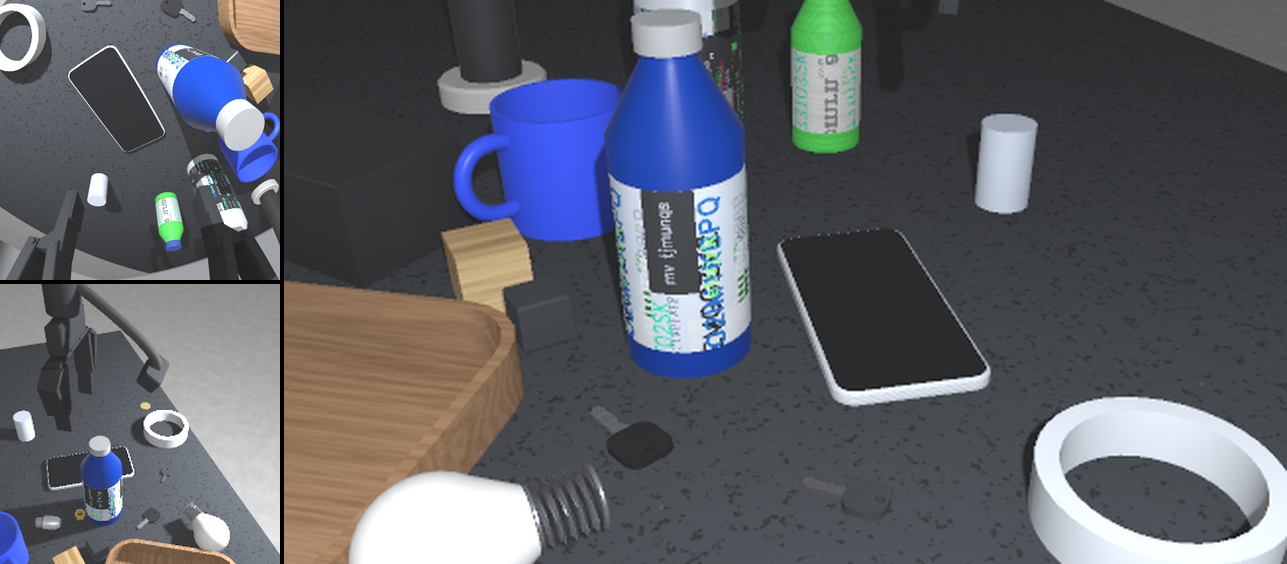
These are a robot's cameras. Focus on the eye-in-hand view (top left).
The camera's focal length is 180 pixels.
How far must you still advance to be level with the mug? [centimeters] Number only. 12.6
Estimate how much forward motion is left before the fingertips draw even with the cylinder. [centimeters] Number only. 11.8
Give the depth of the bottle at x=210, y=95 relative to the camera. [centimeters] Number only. 10.8
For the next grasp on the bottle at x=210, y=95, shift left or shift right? right
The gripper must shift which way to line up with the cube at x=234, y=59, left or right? right
